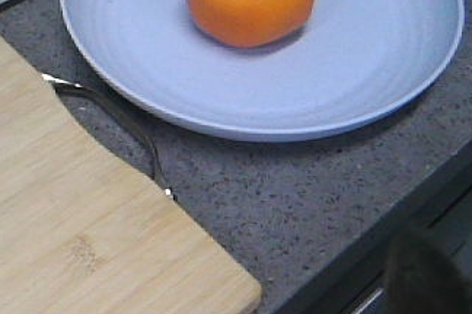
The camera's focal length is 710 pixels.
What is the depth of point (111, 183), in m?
0.337
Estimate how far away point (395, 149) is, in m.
0.367
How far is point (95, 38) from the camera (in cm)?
40.6
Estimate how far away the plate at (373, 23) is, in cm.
38.4
